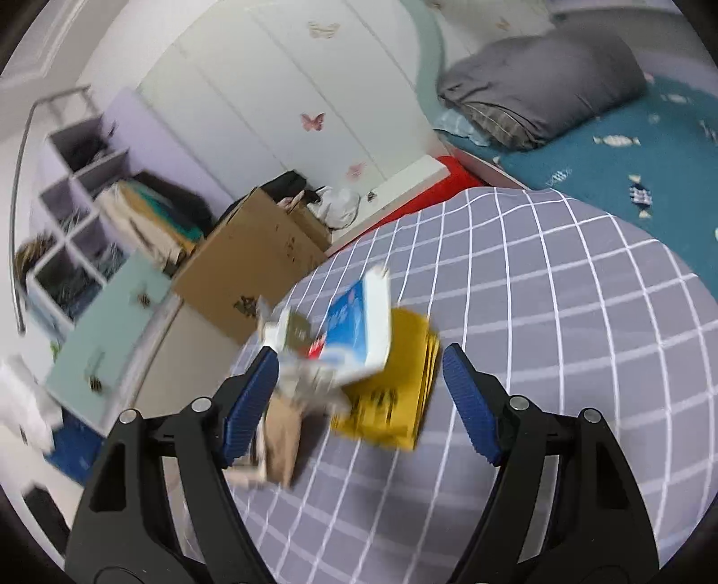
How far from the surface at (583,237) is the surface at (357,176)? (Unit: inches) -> approx 54.3 in
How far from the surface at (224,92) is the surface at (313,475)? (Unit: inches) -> approx 62.2 in
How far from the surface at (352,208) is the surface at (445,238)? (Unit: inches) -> approx 44.0 in
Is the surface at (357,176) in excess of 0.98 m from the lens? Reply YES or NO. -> YES
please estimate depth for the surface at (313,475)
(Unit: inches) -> Somewhere near 6.8 in.
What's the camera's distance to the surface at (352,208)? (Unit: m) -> About 1.339 m from the camera.
